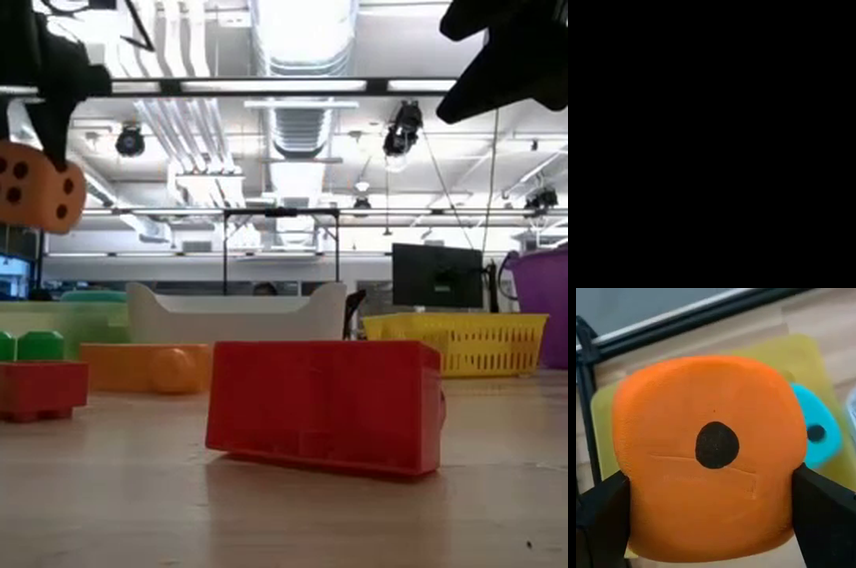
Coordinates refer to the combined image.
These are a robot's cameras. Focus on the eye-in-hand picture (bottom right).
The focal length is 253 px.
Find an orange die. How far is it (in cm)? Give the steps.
Position in the image: (709, 454)
Edge pixels: (621, 468), (806, 445)
Apparent span = √((806 − 621)² + (468 − 445)²) = 186 px
Actual span ≈ 6.8 cm
Distance = focal length × actual span / apparent span = 253 × 6.8 / 186 = 9.2 cm
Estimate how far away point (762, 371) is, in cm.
9.2
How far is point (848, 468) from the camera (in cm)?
24.0
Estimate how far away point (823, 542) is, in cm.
7.2
